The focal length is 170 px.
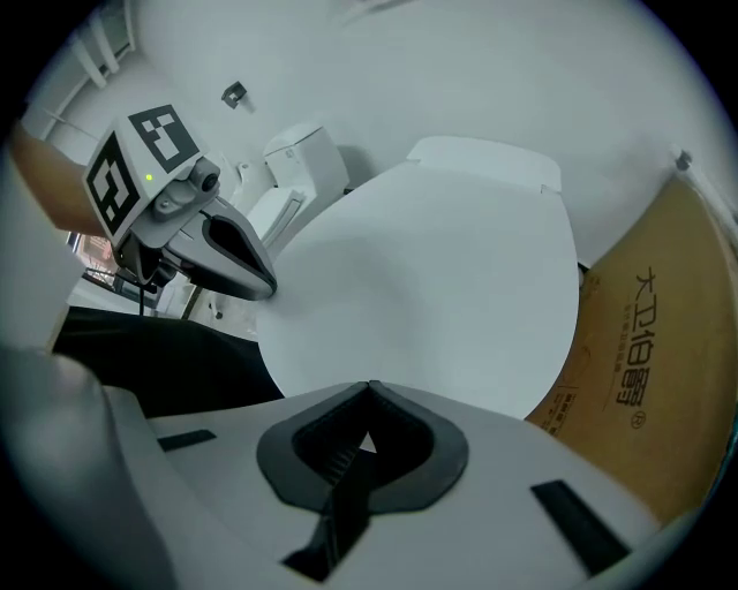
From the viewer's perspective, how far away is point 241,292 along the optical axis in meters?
0.14

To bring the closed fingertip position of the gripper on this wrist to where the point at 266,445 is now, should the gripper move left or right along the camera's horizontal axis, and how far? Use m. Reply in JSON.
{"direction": "left", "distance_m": 0.026}

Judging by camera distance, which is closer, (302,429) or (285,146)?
(302,429)

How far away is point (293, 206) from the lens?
0.66 meters

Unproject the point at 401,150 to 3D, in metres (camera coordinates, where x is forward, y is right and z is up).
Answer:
(0.627, 0.143, 0.654)

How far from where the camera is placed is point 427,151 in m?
0.38

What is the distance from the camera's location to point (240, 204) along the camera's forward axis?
1.17 meters

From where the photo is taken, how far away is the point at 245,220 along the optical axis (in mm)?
156

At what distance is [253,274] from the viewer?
0.14m

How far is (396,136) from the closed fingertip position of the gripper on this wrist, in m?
0.88

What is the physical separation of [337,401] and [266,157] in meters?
1.11

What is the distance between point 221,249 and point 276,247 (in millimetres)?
652

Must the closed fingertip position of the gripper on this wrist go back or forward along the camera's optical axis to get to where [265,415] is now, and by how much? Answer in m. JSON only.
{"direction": "back", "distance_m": 0.049}

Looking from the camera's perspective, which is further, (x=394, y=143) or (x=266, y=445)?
(x=394, y=143)

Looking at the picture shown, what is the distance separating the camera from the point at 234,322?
1234 millimetres

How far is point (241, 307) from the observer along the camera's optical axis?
1256 millimetres

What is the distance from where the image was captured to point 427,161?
1.202 feet

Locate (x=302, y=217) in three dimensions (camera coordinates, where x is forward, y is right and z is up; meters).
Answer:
(0.705, -0.296, 0.361)

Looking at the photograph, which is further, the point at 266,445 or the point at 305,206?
the point at 305,206

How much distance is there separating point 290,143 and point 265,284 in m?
0.74

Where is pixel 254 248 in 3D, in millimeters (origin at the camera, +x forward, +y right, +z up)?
(154, -116, 51)

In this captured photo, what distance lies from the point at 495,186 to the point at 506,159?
12.1 centimetres

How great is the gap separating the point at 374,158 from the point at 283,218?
55.6 centimetres

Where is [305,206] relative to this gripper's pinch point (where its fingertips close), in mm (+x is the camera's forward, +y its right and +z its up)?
(579, -275, 454)

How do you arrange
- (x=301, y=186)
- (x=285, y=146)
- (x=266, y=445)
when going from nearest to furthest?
(x=266, y=445), (x=285, y=146), (x=301, y=186)

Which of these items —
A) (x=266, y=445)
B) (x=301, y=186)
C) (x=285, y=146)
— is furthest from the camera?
(x=301, y=186)
